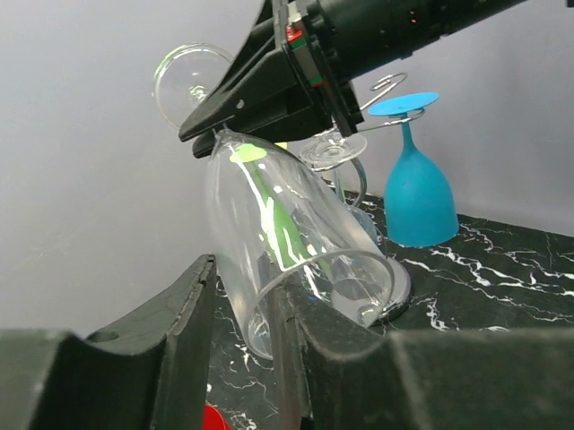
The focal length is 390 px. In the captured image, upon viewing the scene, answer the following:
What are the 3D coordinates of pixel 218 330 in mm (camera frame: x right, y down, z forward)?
(-129, 215, 713)

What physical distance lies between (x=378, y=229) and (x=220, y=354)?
389 mm

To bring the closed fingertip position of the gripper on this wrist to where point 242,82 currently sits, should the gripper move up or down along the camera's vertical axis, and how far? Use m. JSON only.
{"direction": "up", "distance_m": 0.092}

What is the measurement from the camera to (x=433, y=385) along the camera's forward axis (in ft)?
0.107

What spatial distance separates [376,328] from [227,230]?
1.696 feet

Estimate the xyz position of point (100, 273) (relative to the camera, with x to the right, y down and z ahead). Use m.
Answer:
(-0.333, 0.105, 0.656)

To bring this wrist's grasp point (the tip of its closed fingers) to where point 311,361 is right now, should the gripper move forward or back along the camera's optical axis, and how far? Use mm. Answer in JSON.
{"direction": "back", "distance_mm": 93}

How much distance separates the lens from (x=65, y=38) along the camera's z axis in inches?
21.79

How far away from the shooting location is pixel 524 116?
2.034 ft

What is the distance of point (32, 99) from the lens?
0.536m

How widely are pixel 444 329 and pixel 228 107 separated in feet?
1.673

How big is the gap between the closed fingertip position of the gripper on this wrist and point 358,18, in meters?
0.150

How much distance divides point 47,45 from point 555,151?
775mm

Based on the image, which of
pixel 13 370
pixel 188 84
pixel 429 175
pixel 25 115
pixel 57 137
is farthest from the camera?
pixel 57 137

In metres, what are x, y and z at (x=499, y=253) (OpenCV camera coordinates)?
(0.344, 0.064, 0.670)

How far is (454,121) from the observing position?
0.699 m

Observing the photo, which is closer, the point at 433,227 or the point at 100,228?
the point at 433,227

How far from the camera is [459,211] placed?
787mm

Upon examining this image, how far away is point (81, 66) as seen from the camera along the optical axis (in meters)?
0.575

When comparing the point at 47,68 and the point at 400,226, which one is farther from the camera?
the point at 47,68

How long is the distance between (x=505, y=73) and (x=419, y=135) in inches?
7.28

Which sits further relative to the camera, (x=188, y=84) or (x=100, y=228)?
(x=100, y=228)

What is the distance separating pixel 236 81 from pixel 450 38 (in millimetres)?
514

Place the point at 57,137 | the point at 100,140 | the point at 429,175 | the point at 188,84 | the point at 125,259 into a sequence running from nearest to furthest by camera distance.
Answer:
the point at 188,84, the point at 429,175, the point at 57,137, the point at 100,140, the point at 125,259

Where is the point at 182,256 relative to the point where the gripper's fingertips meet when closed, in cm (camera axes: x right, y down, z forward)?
(-19.6, 6.6, 62.5)

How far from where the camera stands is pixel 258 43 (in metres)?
0.244

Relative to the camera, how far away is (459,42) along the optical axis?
24.19 inches
